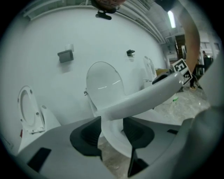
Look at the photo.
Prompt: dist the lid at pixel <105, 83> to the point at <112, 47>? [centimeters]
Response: about 77.9 cm

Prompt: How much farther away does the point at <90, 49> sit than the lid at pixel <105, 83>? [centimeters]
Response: about 15.4 cm

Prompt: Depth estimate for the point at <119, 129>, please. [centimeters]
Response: about 40.7 cm

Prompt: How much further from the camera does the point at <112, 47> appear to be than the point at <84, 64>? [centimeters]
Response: about 15.7 cm

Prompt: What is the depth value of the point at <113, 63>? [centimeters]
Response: about 82.6 cm

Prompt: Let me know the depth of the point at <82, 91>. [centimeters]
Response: about 65.9 cm

